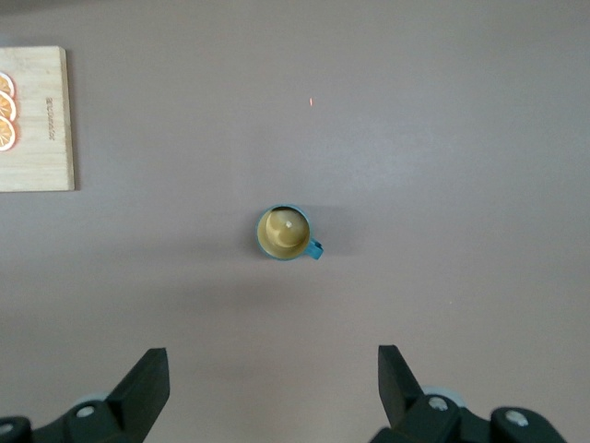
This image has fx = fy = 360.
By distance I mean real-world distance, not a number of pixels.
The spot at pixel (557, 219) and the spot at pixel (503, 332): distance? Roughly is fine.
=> 8 inches
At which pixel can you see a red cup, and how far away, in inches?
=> can't see any red cup
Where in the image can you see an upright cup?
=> (285, 233)
